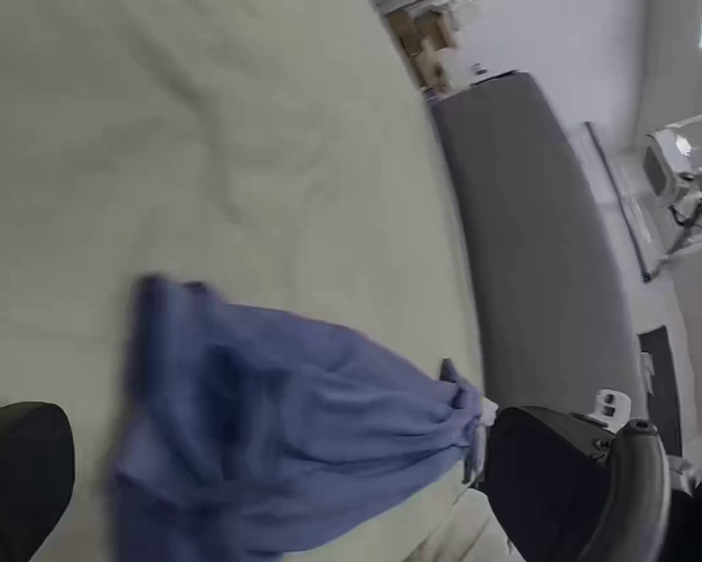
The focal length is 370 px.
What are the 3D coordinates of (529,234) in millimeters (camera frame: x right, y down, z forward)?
(584, -133, 1139)

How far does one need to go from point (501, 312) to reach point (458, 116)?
0.783m

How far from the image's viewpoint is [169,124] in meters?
0.172

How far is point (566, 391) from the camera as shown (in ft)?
3.170

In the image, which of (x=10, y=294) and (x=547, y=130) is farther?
(x=547, y=130)

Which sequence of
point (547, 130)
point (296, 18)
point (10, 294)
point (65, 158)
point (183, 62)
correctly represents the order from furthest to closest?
point (547, 130), point (296, 18), point (183, 62), point (65, 158), point (10, 294)

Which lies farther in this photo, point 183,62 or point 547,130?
point 547,130

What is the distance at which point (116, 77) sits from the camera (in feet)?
0.457

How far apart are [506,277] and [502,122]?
0.603 metres

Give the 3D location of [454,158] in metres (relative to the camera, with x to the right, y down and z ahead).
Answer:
(0.401, -0.447, 1.336)

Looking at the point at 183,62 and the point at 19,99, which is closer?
the point at 19,99

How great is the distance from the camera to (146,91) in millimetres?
158

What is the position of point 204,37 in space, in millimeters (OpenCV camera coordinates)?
(-97, -168, 207)

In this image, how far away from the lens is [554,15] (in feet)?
16.160

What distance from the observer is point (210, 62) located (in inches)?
8.32

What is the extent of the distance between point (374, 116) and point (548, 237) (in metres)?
0.806

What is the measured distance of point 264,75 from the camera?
27.7 centimetres

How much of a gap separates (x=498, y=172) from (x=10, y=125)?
1.362 metres

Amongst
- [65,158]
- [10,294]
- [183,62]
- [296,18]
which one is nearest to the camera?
[10,294]

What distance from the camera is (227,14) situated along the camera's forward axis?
0.236 meters

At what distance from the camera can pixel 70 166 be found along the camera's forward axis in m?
0.115

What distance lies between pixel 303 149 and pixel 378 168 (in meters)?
0.221
